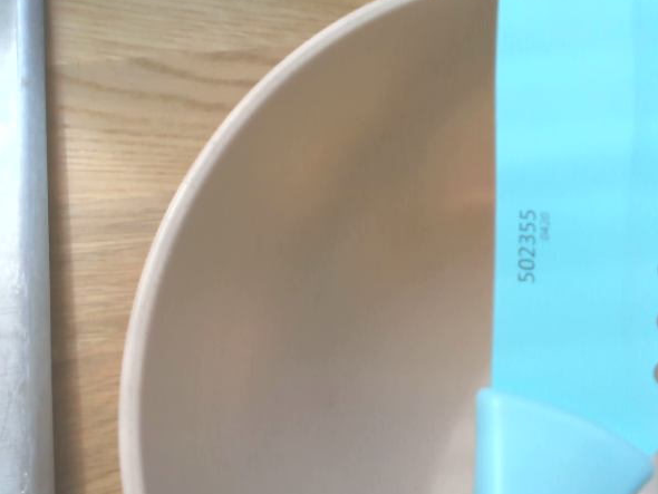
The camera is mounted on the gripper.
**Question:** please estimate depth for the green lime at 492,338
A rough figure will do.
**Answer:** Not found.

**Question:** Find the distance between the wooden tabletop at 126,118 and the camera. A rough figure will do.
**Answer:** 0.24 m.

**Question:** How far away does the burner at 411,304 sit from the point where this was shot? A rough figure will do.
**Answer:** Not in view.

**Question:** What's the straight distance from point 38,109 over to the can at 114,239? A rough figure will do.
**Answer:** No can in view.

